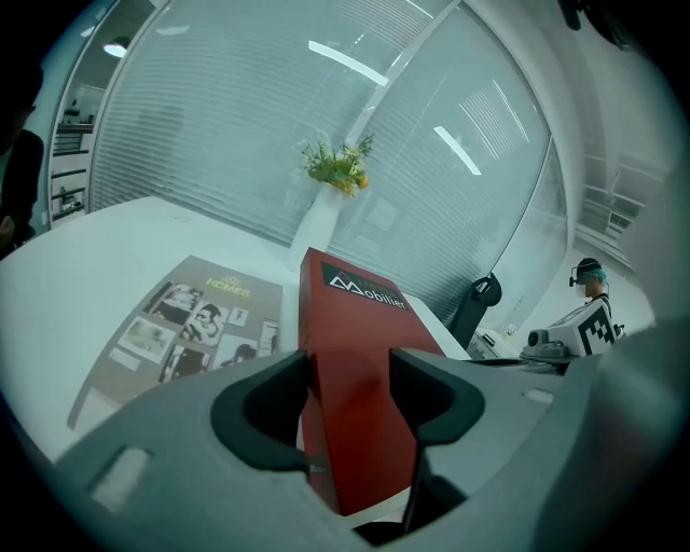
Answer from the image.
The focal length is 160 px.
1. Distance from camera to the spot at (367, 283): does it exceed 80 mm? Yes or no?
Yes
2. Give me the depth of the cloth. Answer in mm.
Not found
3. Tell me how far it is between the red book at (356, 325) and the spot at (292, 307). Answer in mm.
Approximately 208 mm
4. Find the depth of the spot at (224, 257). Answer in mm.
Approximately 317 mm
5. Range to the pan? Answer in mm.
Not in frame
